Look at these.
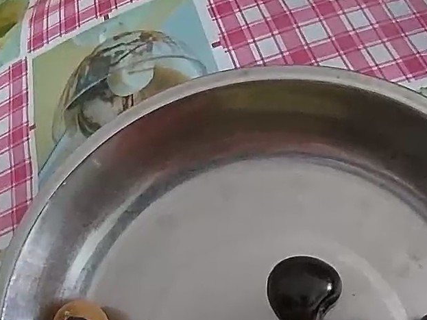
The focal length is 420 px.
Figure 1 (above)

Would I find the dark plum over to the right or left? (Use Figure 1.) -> right
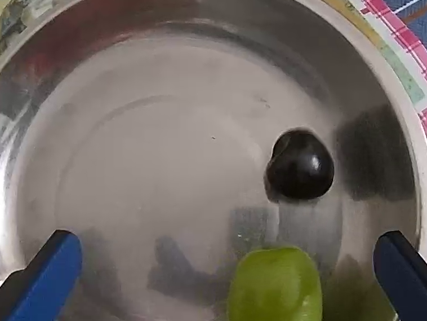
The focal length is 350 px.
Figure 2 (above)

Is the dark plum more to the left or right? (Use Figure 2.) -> right
